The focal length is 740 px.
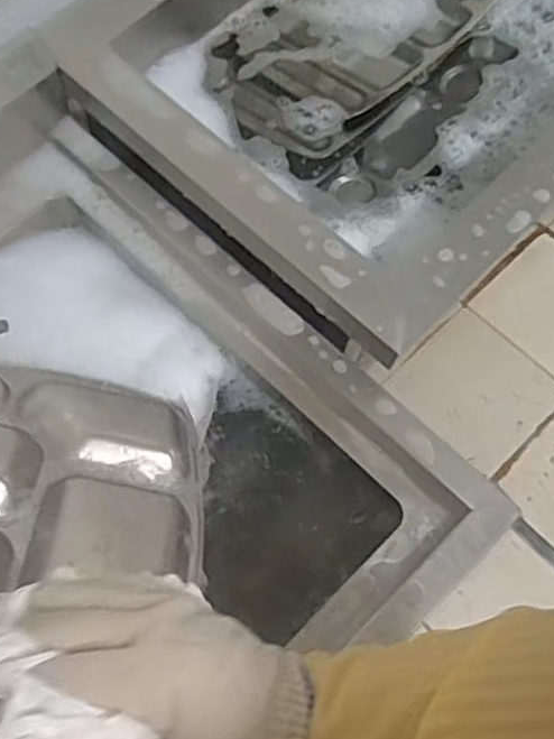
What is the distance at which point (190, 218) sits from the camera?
2.943ft

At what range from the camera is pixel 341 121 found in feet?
3.366

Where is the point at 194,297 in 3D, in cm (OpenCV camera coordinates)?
(-10.1, -8.6, 88.6)

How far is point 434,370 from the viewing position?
5.639 feet

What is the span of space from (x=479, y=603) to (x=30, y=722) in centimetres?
134.8

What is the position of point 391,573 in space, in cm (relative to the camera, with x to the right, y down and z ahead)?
(11.3, 20.6, 76.5)

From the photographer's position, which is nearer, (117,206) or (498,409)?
(117,206)

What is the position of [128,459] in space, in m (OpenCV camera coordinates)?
(-0.127, 0.076, 0.622)

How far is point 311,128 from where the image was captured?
3.346 ft

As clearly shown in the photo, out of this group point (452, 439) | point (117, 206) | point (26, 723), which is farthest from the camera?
point (452, 439)

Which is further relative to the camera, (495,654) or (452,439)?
(452,439)

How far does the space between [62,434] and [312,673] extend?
0.299m

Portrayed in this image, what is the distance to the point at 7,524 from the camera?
54.7cm

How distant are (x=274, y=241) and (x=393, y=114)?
41.3 cm

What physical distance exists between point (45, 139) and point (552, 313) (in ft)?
4.291

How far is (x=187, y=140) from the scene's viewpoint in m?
0.833

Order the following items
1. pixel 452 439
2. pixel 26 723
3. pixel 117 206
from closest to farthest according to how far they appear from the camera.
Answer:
pixel 26 723 → pixel 117 206 → pixel 452 439

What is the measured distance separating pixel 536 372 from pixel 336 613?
1.176 m

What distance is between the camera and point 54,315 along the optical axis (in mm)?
908

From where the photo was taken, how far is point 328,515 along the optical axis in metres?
0.865

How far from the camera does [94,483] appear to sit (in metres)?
0.582

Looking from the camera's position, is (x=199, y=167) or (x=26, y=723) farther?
(x=199, y=167)

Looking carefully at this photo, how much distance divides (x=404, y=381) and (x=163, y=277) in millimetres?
907
